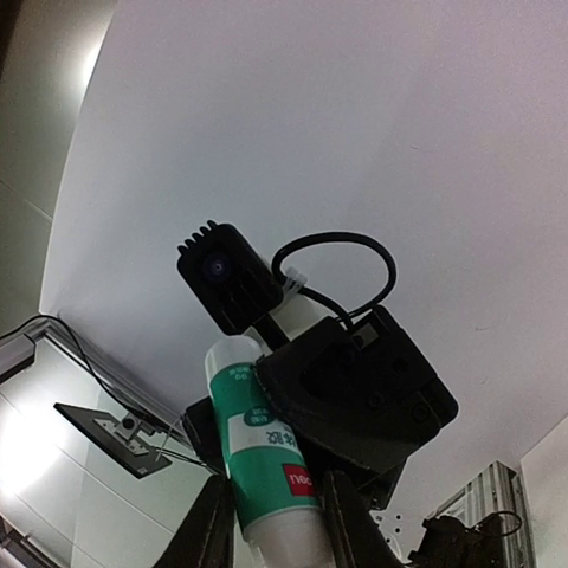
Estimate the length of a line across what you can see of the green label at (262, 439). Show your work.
Real span: about 1.8 cm
Edges: (224, 451), (291, 431)
Span in pixels = sqrt((291 - 224)^2 + (451 - 431)^2) = 70 px
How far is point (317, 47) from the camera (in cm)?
46.8
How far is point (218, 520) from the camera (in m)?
0.074
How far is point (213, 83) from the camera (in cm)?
52.4
